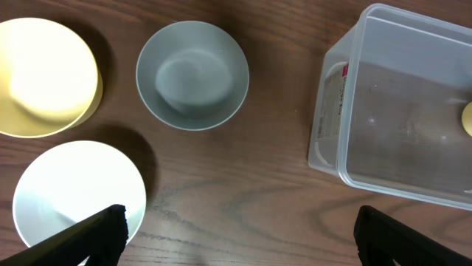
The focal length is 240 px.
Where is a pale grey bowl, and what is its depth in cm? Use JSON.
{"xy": [192, 69], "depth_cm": 30.1}
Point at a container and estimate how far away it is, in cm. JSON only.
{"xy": [391, 142], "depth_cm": 33.7}
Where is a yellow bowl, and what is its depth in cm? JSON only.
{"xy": [51, 89], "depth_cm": 27.6}
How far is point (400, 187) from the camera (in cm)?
33.6
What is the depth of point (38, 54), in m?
0.268
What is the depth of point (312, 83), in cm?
32.6
